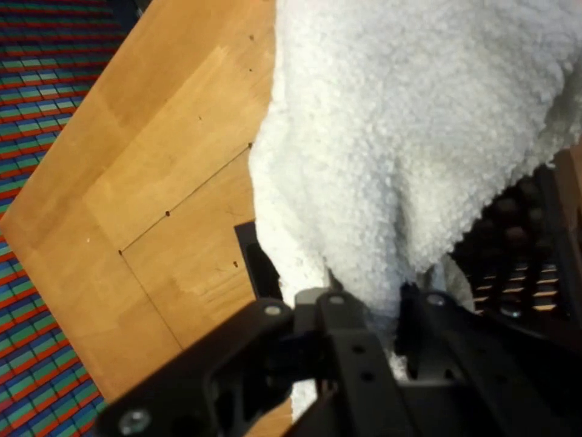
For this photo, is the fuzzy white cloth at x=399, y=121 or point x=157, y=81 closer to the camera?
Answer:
the fuzzy white cloth at x=399, y=121
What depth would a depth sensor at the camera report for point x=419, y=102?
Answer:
~11.8 cm
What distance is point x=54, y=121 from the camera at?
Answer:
~101.7 cm
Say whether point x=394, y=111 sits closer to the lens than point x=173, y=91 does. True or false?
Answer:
true
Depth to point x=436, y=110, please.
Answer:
~11.8 cm
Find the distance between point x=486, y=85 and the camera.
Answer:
~11.4 cm
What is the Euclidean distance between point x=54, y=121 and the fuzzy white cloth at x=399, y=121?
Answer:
~108.4 cm
